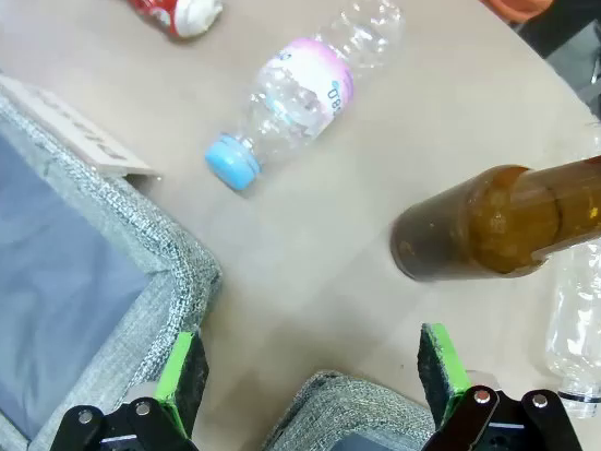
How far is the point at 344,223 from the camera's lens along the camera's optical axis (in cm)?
26.4

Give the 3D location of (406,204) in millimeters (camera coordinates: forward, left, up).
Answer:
(273, -75, 15)

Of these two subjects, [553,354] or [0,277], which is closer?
[0,277]

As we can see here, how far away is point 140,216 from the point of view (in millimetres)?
151

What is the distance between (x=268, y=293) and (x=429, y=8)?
0.279m

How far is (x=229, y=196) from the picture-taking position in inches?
10.08

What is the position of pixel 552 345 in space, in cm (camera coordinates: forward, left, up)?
(27.5, -21.2, -10.0)

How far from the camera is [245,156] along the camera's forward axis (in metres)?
0.232

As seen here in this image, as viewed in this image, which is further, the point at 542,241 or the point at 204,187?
the point at 204,187

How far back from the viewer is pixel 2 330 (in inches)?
8.38

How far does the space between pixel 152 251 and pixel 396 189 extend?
17.8 cm

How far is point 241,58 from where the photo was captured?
272 mm

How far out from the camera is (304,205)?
0.262 metres

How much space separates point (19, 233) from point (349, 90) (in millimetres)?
243

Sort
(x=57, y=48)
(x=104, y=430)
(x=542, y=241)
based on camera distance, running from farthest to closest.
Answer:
1. (x=57, y=48)
2. (x=542, y=241)
3. (x=104, y=430)

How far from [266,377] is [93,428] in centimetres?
17.1

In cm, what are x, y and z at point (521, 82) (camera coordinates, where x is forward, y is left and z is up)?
(30.9, -20.3, 13.2)

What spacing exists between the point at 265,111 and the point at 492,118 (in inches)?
7.49

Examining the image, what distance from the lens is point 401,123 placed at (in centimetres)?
28.2

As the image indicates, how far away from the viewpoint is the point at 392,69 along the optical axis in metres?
0.288

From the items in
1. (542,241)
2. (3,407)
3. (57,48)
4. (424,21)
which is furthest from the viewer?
(424,21)

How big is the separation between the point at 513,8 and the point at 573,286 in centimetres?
37.8
